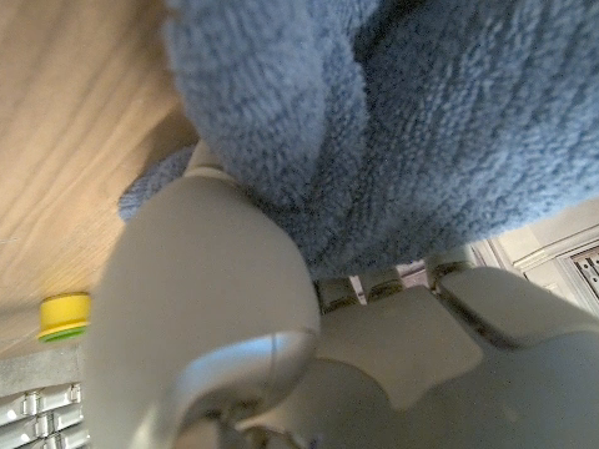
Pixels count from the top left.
> What distance is pixel (126, 134) from the camera at? Reply in plain English.
Pixel (126, 134) has a depth from the camera of 11.3 centimetres.
> depth of pixel (66, 321)
Reply in plain English.
The z-distance from the camera to pixel (66, 321) is 29.2 centimetres.
> Need depth of pixel (14, 76) from the camera. Reply in plain English.
Along the camera's viewing axis, pixel (14, 76) is 8.1 centimetres out.
> At what distance from the camera does pixel (109, 172) appear? Reply in plain English.
From where the picture was taken, pixel (109, 172) is about 13.1 centimetres away.
> How far back from the lens is pixel (38, 151)? Reply in plain English.
Along the camera's viewing axis, pixel (38, 151) is 10.7 centimetres out.
> How far off is pixel (142, 38) from whoever took this picture? Reply in plain English.
Pixel (142, 38) is at a depth of 8.2 centimetres.
> Is pixel (14, 238) more distant from the camera than 10 centimetres? Return a boolean.
True
